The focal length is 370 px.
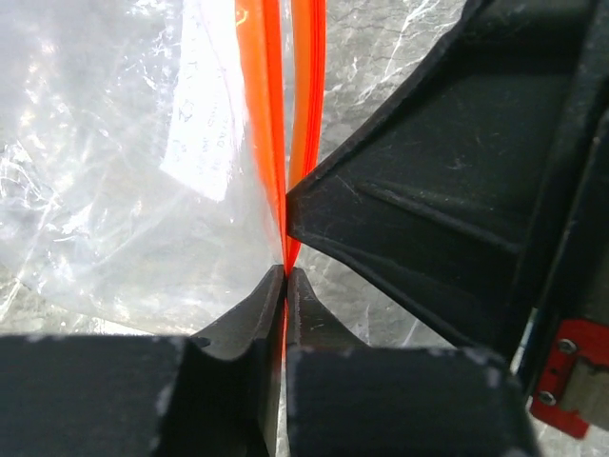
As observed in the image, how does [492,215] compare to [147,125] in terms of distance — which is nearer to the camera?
[492,215]

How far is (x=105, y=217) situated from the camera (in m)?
0.28

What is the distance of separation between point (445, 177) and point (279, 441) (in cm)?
6.5

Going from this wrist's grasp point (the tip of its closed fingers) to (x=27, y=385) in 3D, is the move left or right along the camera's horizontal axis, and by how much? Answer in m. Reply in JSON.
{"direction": "left", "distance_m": 0.017}

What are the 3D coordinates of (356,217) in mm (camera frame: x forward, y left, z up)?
(103, -15, 4)

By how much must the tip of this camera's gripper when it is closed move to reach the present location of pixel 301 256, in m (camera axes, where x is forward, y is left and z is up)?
(0.132, -0.004, -0.002)

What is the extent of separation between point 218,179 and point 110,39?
5.33 inches

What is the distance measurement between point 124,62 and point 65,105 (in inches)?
2.17

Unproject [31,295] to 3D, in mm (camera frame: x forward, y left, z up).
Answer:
(276, 203, -48)

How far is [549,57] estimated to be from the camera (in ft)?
0.21

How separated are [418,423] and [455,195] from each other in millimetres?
62

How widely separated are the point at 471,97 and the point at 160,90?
10.35 inches

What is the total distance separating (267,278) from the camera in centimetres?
12.9

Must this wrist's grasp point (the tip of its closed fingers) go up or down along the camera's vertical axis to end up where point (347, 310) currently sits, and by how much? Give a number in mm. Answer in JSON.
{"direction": "down", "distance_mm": 43}

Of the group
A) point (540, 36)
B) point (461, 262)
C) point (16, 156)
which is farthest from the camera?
point (16, 156)

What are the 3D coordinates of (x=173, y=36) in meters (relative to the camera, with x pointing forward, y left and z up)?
(0.282, 0.099, 0.148)

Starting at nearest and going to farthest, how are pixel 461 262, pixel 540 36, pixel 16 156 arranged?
pixel 540 36
pixel 461 262
pixel 16 156

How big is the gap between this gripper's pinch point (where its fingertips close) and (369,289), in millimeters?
146

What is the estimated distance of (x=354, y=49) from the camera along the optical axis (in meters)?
0.28

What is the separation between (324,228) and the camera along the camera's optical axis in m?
0.11

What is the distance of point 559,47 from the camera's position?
6.0cm

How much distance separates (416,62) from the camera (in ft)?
0.94

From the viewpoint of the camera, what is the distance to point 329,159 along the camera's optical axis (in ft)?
0.34

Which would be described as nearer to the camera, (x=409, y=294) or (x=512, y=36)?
(x=512, y=36)

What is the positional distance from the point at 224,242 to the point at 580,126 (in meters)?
0.25

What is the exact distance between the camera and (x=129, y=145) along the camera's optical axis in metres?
0.28

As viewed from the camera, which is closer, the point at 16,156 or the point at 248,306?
the point at 248,306
